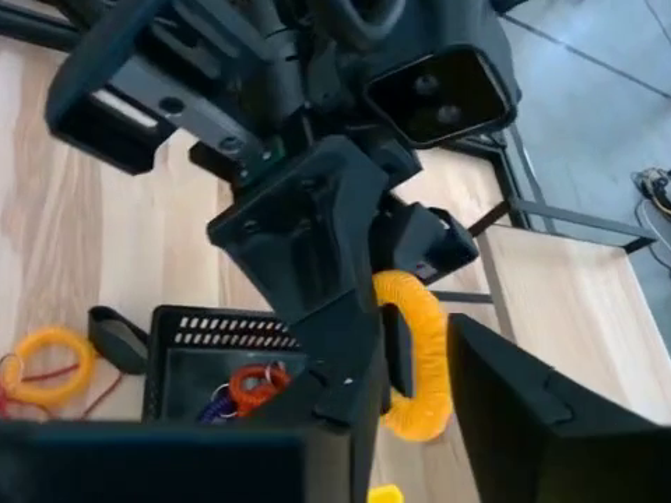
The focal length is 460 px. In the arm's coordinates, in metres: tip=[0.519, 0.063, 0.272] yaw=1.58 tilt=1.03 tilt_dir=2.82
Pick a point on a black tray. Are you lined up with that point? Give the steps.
Black tray: at (206, 341)
Spot straight below the gripper: (195, 471)
Gap right in the picture ~ -0.012 m, after correcting for the viewing angle (in raw pixels, the point is right of the landing spot)
Gap up in the picture ~ 0.089 m
Picture right, in the arm's axes = (cos(yaw), sin(yaw)) = (cos(1.58), sin(1.58)) = (-0.009, 1.000)
Picture up, in the arm's axes = (-sin(yaw), cos(yaw)) = (-1.000, -0.009)
Move = gap right * picture right + gap up * picture up = -0.012 * (-0.009, 1.000) + 0.089 * (-1.000, -0.009) = (-0.089, -0.013) m
New position = tip + move = (0.519, 0.063) + (-0.089, -0.013) = (0.430, 0.050) m
Distance to move = sqrt((-0.089)**2 + (-0.013)**2) = 0.090 m
Lined up (within 0.02 m)? 0.090 >= 0.02, so no
